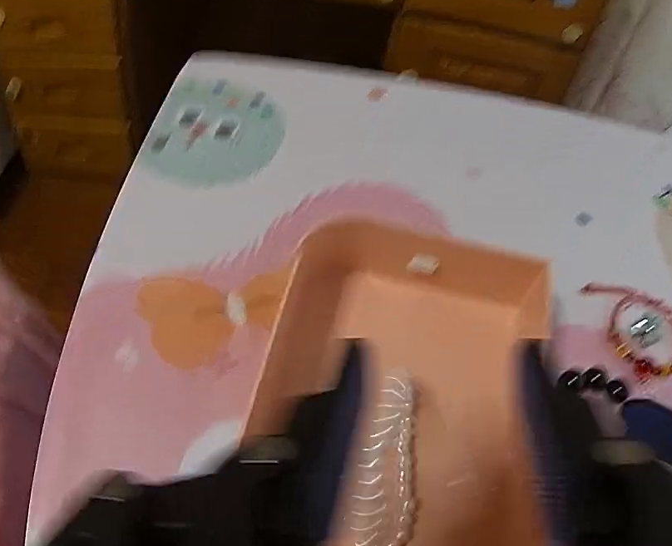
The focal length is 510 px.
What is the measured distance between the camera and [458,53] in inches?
31.77

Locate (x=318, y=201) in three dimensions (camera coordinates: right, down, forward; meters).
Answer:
(-0.012, -0.047, 0.337)

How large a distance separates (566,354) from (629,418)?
0.404 feet

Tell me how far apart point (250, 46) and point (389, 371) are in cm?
97.9

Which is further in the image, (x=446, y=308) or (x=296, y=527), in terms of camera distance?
(x=446, y=308)

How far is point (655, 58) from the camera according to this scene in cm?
58.0

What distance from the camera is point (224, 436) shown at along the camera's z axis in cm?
24.1

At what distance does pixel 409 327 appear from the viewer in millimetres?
285

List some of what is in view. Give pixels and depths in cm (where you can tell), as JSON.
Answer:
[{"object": "pearl bracelet", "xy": [385, 469]}, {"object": "cartoon-print table", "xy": [439, 154], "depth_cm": 37.9}]

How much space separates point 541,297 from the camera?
0.25m

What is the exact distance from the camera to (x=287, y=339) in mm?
240

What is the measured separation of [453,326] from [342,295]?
66 mm

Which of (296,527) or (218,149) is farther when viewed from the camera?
(218,149)

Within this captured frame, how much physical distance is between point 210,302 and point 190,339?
25 mm

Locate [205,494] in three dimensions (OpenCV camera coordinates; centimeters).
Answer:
(-2.4, 3.8, 8.1)

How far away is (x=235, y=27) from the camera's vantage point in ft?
3.35

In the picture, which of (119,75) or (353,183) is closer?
(353,183)

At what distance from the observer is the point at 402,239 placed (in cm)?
27.3
